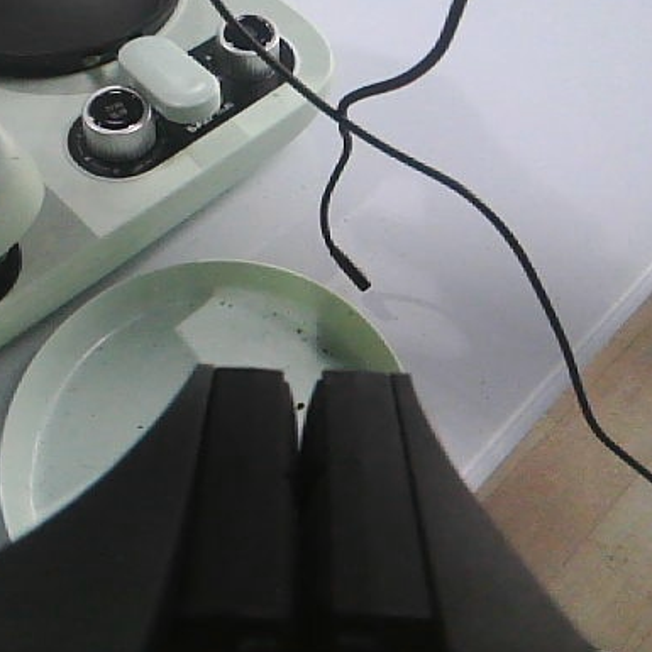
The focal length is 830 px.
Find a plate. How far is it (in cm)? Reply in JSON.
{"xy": [109, 371], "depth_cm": 40.0}
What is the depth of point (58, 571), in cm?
7.1
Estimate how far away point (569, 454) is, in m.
1.205
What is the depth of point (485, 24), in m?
0.566
